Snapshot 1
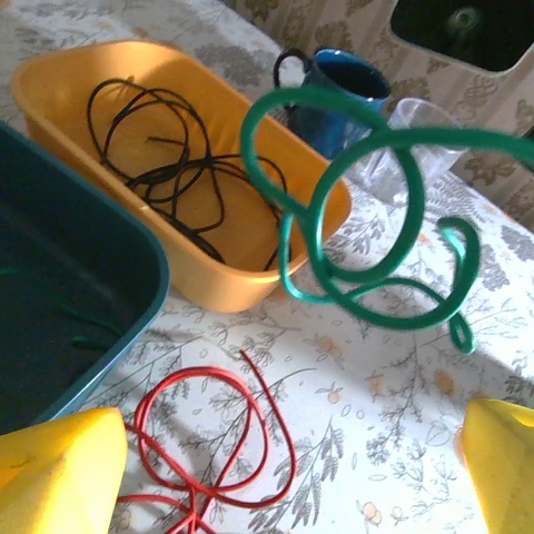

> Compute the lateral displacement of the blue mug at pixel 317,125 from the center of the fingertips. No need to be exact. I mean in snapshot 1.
Right by 3 cm
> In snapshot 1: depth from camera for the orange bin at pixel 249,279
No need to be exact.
26 cm
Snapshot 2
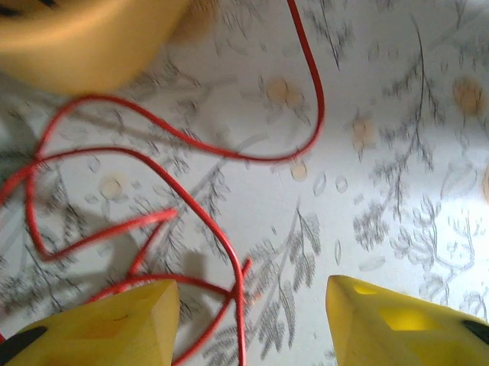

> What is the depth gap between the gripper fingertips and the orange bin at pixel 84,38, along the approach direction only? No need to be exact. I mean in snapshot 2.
3 cm
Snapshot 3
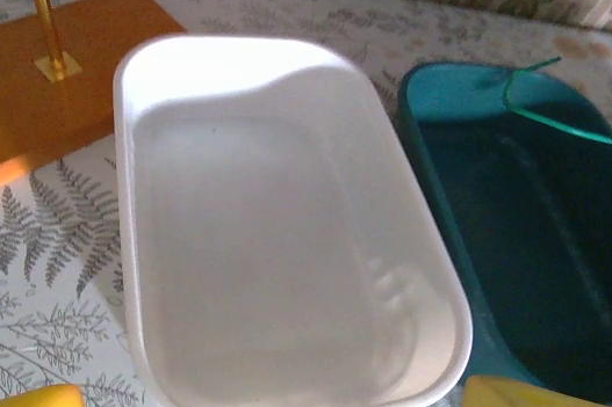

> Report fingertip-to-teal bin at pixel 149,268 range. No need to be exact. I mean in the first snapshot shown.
18 cm
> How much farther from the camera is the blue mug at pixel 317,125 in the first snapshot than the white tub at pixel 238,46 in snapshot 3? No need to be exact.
15 cm
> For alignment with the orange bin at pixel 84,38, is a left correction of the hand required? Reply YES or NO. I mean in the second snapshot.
YES
